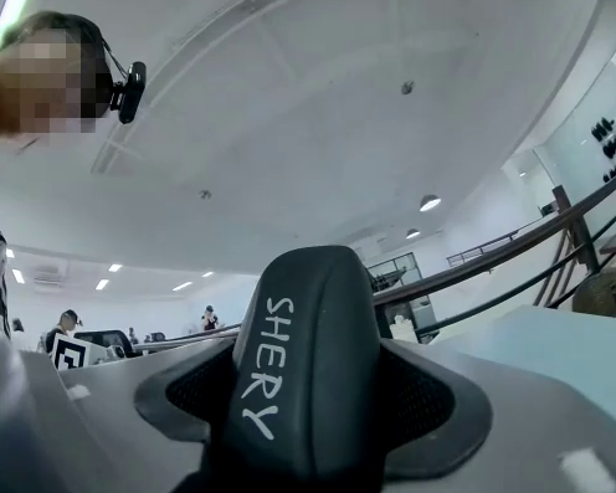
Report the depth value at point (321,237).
Its depth is about 6.649 metres.
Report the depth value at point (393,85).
Its depth is about 2.188 metres.
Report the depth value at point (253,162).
Its depth is about 2.961 metres.
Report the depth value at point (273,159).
Its depth is about 3.062 metres.
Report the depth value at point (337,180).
Its depth is about 4.133 metres.
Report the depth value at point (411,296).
Its depth is about 0.801 metres.
